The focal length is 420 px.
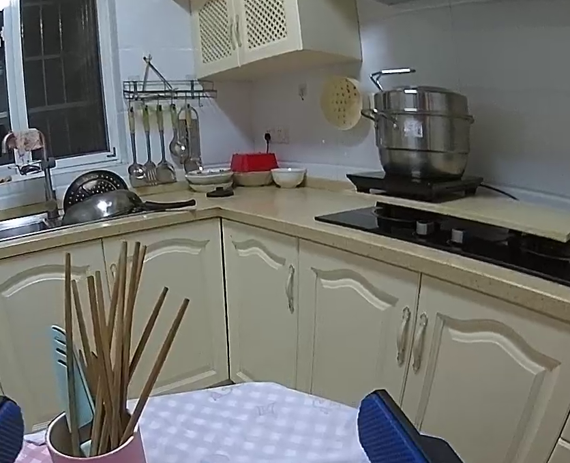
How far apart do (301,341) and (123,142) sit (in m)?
1.22

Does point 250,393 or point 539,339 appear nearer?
point 250,393

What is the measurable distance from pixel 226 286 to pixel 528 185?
1126mm

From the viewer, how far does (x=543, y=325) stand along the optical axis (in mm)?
655

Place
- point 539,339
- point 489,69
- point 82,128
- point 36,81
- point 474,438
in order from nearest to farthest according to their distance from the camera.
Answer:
1. point 539,339
2. point 474,438
3. point 489,69
4. point 36,81
5. point 82,128

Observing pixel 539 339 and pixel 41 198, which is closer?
pixel 539 339

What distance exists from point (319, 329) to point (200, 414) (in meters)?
0.72

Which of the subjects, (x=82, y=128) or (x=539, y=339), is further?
(x=82, y=128)

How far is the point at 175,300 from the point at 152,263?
16.7 centimetres

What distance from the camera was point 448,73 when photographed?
4.287ft

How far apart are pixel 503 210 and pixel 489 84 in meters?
0.49

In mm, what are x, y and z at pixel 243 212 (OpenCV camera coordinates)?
(-135, -62, 1365)

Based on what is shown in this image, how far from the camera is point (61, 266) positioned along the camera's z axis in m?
1.14

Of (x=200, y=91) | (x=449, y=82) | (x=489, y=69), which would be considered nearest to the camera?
(x=489, y=69)

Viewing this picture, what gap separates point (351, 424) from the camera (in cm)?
46.2

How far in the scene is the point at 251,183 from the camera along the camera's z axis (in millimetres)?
1971

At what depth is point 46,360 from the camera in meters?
1.14

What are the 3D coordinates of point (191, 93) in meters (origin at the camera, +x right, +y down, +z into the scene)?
(-0.424, -0.675, 1.938)

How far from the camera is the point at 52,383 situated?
1167 mm

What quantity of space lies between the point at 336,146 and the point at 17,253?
130.7cm

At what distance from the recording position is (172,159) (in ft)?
6.34

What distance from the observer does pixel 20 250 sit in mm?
1056

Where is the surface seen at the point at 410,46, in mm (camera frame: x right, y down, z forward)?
(485, -670, 1392)
